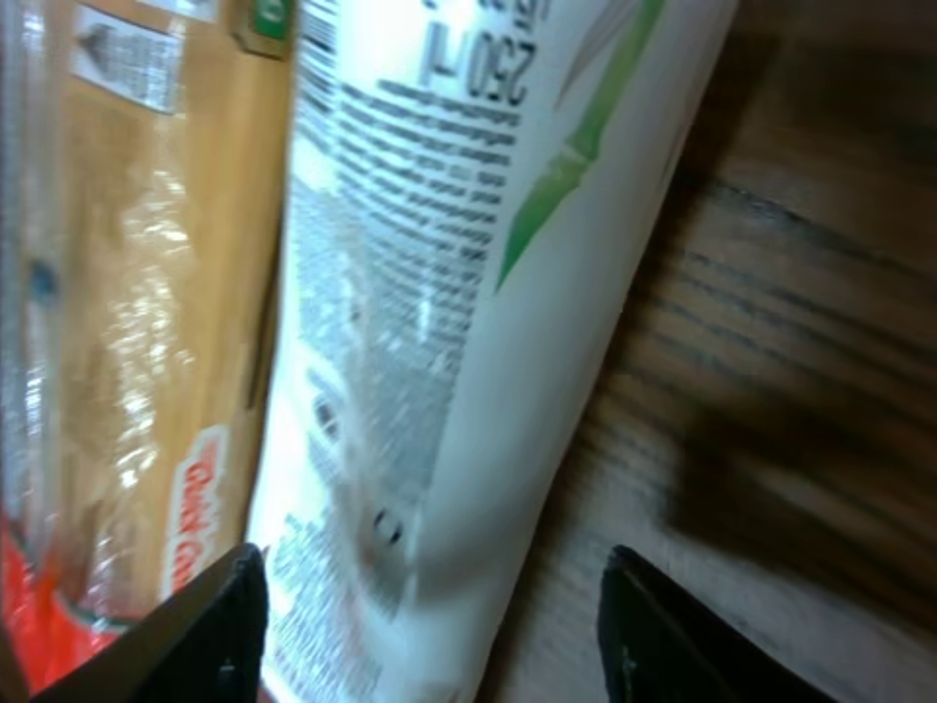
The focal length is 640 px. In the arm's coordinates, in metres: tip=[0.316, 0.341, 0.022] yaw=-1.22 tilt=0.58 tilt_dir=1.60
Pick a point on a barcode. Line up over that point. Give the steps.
Barcode: pixel (321, 38)
Spot straight below the gripper: (428, 581)
Gap right in the picture ≈ -0.008 m
Gap up in the picture ≈ 0.074 m
Picture right, in the arm's axes = (cos(yaw), sin(yaw)) = (cos(-1.22), sin(-1.22)) = (0.344, -0.939)
Picture up, in the arm's axes = (-sin(yaw), cos(yaw)) = (0.939, 0.344)
Move = gap right × picture right + gap up × picture up = -0.008 × (0.344, -0.939) + 0.074 × (0.939, 0.344) = (0.067, 0.033) m
Target = tip + move = (0.316, 0.341) + (0.067, 0.033) = (0.383, 0.374) m
Length of the move = √(0.067² + 0.033²) = 0.075 m
Lined up before the move (within 0.02 m)? 0.075 ≥ 0.02, so no
